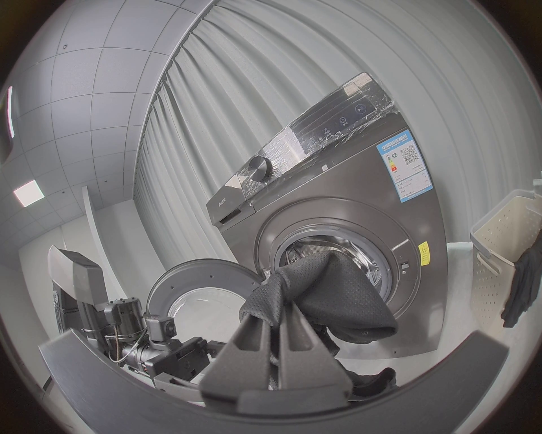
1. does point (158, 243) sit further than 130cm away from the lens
Yes.
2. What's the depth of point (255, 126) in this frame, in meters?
0.846m.
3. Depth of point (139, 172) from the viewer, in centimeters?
235.4cm.
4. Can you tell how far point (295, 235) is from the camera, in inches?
14.0in.
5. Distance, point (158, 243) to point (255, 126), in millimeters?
3341mm.
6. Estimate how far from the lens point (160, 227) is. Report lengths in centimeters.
233.7cm.
